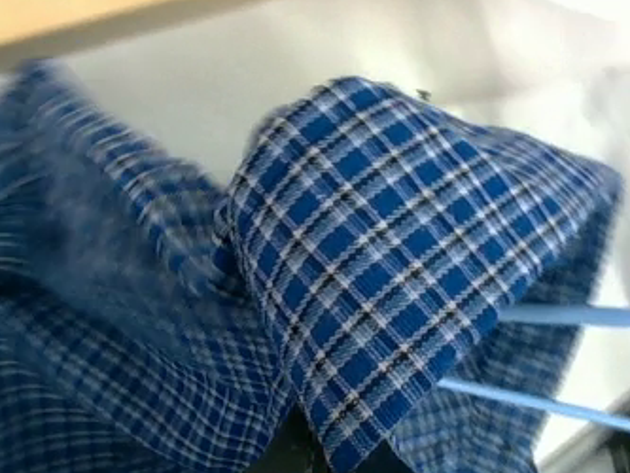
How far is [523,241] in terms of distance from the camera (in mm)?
109

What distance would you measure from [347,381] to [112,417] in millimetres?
136

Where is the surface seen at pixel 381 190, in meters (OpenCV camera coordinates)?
(0.010, -0.007, 0.111)

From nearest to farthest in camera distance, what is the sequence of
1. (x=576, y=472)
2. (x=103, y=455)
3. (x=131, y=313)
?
(x=131, y=313), (x=103, y=455), (x=576, y=472)

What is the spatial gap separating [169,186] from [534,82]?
26.0 cm

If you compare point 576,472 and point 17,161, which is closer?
point 17,161

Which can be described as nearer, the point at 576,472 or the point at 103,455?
the point at 103,455

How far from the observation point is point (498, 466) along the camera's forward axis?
28.5 cm

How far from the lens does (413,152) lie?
11.4 cm

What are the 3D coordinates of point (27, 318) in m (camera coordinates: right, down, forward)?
(-0.087, 0.025, 0.224)

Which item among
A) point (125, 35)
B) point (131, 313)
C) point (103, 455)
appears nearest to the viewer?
point (131, 313)

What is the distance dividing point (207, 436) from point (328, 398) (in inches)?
4.36

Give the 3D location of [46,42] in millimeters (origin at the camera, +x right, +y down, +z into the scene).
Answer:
(-90, -65, 258)

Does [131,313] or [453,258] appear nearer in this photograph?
[453,258]

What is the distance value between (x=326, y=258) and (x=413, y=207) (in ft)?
0.05

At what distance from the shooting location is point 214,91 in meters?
0.32

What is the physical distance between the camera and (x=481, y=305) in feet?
0.34

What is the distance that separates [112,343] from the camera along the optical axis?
21.8 cm

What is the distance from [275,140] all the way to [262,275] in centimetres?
2.2

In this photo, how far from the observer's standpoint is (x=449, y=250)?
10.6cm

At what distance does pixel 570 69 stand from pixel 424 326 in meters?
0.30

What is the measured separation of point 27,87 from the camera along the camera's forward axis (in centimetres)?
22.1

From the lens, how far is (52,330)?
0.22m
